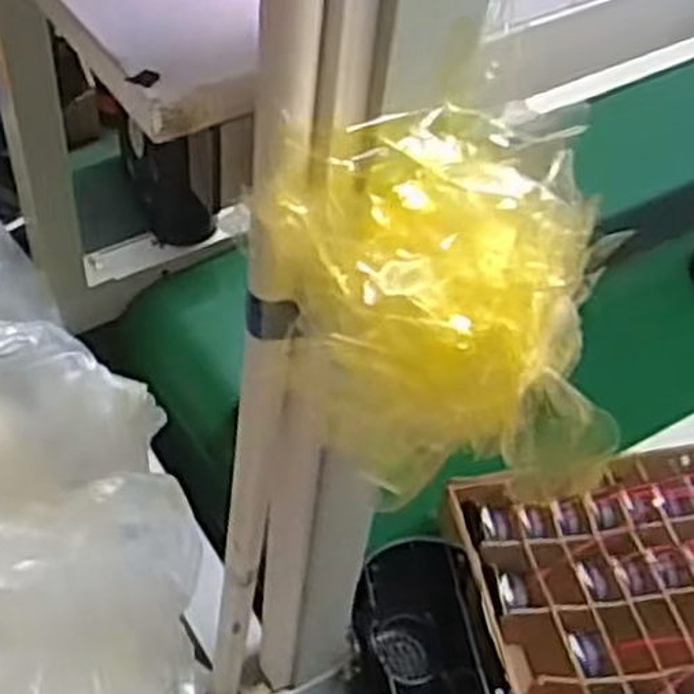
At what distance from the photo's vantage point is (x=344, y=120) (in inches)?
13.14

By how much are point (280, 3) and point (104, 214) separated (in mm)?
693

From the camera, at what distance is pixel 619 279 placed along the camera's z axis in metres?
1.062

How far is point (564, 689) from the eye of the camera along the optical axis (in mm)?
695

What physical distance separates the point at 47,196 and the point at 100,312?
169 millimetres

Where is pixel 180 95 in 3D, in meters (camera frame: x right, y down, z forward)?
(-0.058, -0.087, 0.336)

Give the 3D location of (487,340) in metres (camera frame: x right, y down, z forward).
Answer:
(0.041, -0.002, 0.300)

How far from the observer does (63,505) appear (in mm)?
665

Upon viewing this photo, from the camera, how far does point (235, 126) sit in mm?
352

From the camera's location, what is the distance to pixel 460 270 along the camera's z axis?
0.311 metres

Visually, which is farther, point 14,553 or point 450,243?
point 14,553

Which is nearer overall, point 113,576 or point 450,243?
point 450,243

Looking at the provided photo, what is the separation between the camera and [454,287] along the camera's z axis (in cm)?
31.0

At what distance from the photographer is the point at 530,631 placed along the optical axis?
72.5 centimetres

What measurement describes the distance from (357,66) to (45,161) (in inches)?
22.68

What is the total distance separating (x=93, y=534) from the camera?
0.641 m

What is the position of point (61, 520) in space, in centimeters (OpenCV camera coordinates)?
(-19.7, 12.0, 65.4)

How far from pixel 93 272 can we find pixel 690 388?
24.22 inches

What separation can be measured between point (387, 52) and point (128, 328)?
79.6 centimetres

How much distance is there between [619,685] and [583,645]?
0.122ft
